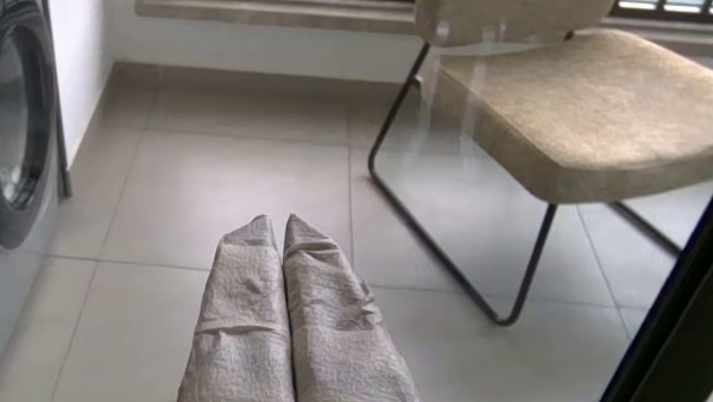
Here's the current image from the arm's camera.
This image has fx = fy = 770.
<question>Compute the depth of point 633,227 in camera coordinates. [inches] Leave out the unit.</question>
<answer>84.6</answer>
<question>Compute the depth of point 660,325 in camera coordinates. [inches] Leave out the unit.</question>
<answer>37.0</answer>
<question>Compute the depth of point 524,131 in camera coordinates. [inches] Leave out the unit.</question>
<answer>64.8</answer>
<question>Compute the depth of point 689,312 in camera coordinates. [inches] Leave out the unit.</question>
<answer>36.4</answer>
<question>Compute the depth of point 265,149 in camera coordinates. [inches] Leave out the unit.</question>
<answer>86.4</answer>
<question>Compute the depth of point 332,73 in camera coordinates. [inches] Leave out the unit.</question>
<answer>96.9</answer>
